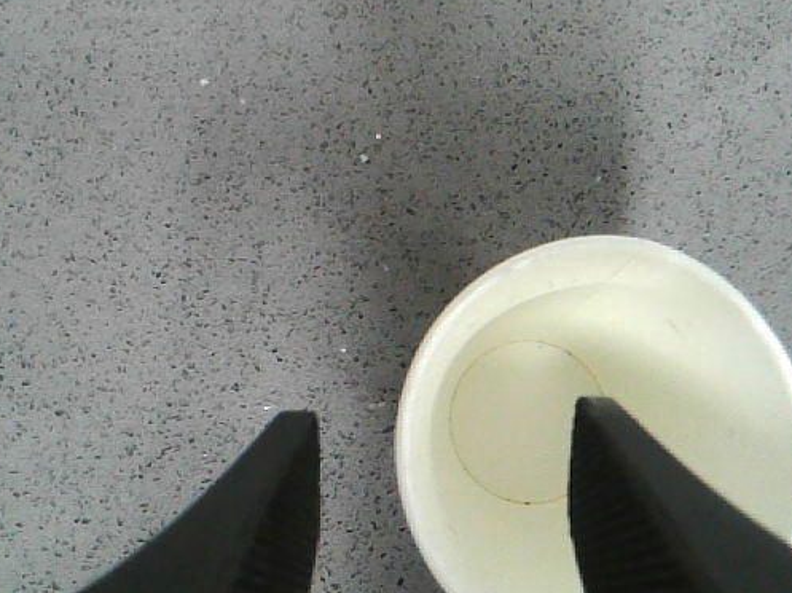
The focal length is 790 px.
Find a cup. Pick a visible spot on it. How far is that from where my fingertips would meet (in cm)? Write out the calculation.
Where the fingertips would meet: pixel (444, 447), depth ≈ 12.0 cm
Cup: pixel (623, 319), depth ≈ 21.1 cm
Forward = object depth - fingertip depth = 21.1 - 12.0 = 9.1 cm
Right of the fingertips ≈ 4.8 cm
Down from the fingertips ≈ -1.2 cm
Distance = sqrt(forward^2 + right^2 + down^2) = sqrt(9.1^2 + 4.8^2 + (-1.2)^2) = 10.4 cm
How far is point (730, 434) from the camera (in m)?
0.18
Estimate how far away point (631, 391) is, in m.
0.23
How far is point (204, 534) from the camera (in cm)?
8.1
